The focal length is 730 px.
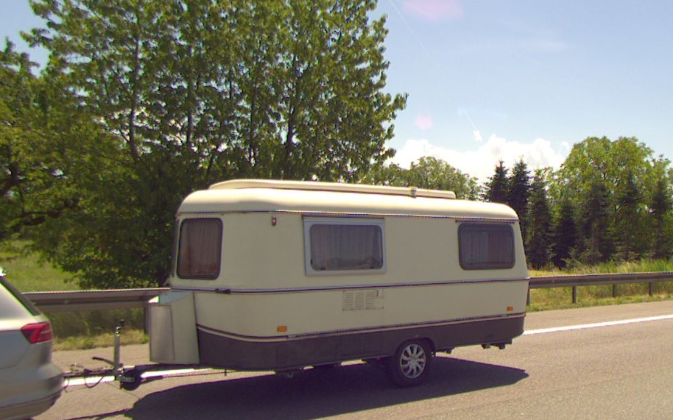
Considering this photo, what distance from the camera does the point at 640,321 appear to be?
1424 centimetres

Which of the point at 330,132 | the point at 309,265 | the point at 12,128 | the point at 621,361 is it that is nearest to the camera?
the point at 309,265

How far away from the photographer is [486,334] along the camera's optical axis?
332 inches

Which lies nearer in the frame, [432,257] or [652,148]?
[432,257]

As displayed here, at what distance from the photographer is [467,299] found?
8.21 meters

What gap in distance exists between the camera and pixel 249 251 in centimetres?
754

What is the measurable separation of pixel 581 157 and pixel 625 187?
39.7ft

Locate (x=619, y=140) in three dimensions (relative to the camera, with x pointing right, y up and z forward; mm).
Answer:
(24624, 5879, 61818)

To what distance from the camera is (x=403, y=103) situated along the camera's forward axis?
775 inches

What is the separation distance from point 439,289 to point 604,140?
61000 millimetres

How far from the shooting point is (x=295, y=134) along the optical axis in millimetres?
18474

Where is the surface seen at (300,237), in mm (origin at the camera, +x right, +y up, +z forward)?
(-335, -265, 7144)

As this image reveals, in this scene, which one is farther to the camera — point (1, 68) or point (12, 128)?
point (1, 68)

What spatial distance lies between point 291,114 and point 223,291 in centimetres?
1147

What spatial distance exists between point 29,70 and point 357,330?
47.8 feet

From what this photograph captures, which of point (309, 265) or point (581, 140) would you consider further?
point (581, 140)

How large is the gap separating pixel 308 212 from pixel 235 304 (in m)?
1.18

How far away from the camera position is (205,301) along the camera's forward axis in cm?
747

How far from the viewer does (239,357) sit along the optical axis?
24.0ft

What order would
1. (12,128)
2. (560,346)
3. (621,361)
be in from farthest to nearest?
(12,128) → (560,346) → (621,361)

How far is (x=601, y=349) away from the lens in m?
10.3

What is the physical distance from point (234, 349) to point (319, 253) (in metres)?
1.27

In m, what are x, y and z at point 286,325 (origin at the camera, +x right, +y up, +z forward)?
(-0.47, -1.08, 7.12)
